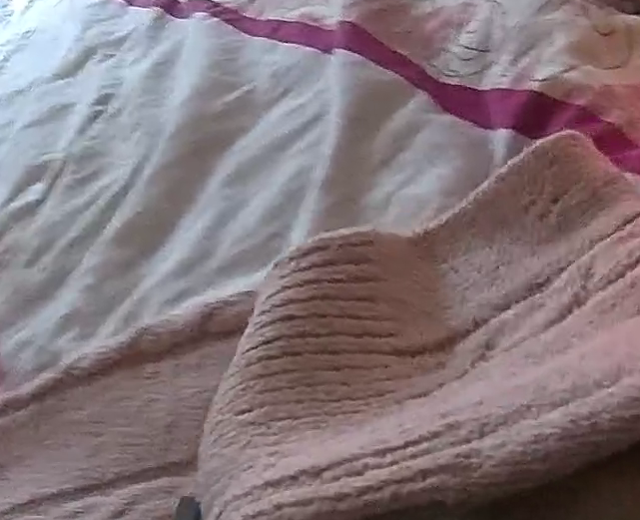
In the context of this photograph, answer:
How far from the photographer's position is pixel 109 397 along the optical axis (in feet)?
0.755

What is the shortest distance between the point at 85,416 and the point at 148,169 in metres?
0.136

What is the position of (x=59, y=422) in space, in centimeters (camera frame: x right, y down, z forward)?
(-8.6, 5.3, 23.2)

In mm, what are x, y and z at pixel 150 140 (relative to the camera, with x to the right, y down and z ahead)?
(-81, -59, 353)

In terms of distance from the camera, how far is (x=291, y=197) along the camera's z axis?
26.9 cm

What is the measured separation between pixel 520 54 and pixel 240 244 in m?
0.124

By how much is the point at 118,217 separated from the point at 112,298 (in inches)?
1.99

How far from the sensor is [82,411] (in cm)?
23.1

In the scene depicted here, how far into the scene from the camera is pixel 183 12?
50.4 centimetres

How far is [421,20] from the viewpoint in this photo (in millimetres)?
313

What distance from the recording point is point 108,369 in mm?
239

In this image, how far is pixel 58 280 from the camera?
308 mm

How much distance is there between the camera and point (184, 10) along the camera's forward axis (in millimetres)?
508

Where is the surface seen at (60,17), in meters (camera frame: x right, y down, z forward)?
(-0.270, -0.267, 0.741)

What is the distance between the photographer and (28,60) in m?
0.675
